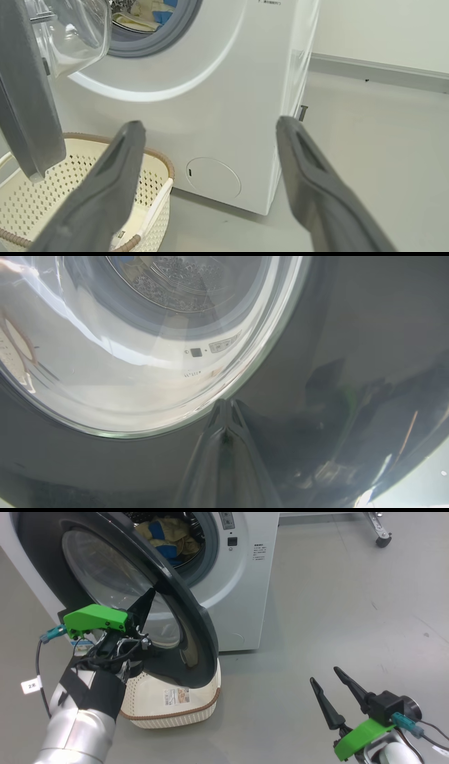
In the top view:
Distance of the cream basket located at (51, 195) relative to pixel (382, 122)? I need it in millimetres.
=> about 843 mm
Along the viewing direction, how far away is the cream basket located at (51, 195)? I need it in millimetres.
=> about 670 mm
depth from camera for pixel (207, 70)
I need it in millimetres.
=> about 508 mm
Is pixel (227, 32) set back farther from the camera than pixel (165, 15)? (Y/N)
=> N
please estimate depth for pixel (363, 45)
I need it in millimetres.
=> about 1047 mm
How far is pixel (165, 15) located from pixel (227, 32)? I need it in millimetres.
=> about 232 mm
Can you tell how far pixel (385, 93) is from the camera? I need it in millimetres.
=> about 1070 mm
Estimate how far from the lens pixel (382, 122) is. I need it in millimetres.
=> about 950 mm
